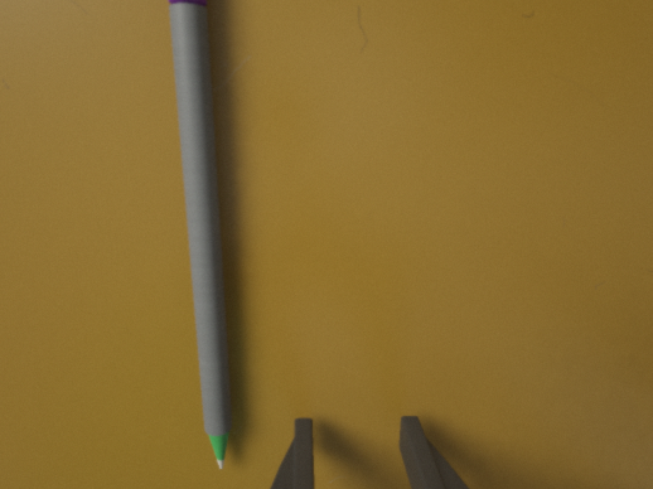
Depth aside, aligning with the pen needs a move of 4 centimetres left and 8 centimetres up.
Depth aside, aligning with pixel (643, 357) needs a move of 10 centimetres right and 2 centimetres up.
To be level with pixel (643, 357), the gripper must still advance 1 centimetre.
